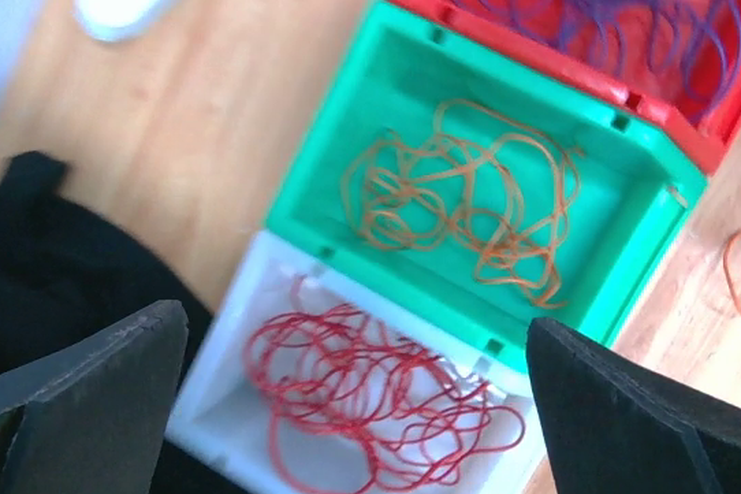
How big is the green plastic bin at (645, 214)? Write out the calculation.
Physical size: about 18.2 cm
Edges: (317, 115), (646, 280)
Apparent size = sqrt((646 - 317)^2 + (280 - 115)^2) = 368 px
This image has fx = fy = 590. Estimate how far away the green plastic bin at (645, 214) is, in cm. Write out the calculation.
Depth = focal length * physical size / apparent size = 590 * 18.2 / 368 = 29.2 cm
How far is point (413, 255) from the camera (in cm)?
34.8
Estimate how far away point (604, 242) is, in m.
0.31
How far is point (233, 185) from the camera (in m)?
0.38
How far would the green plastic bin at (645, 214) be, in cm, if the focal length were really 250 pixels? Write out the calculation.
Depth = focal length * physical size / apparent size = 250 * 18.2 / 368 = 12.4 cm
